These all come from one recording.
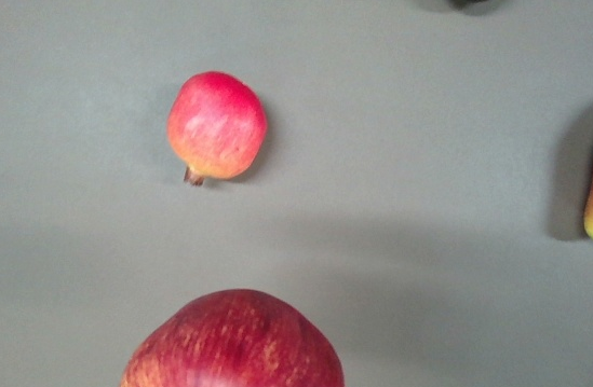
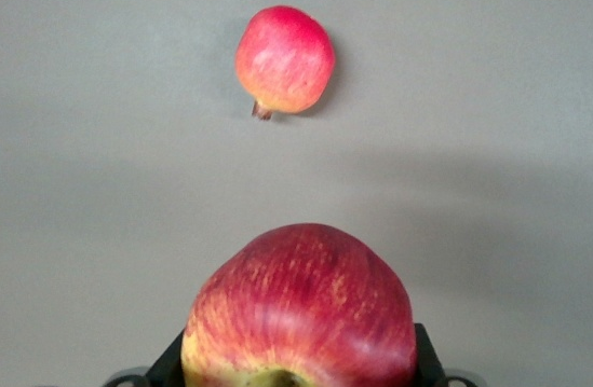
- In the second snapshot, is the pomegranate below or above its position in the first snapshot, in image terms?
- above
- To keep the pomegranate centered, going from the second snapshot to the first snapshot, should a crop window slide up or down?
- down
